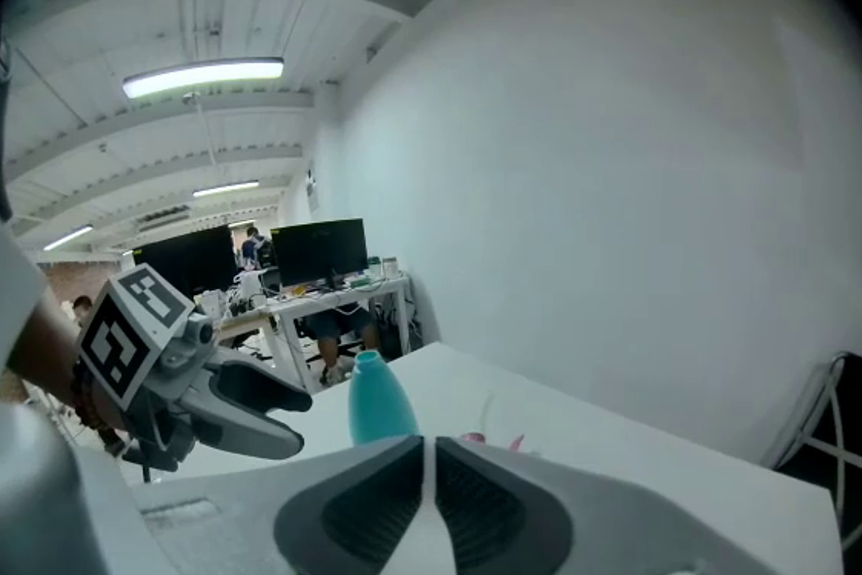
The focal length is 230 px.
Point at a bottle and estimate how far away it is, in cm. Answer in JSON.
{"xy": [381, 412], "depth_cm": 22.3}
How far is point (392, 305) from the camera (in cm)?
172.3
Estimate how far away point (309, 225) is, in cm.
130.9
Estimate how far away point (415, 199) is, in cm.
148.2
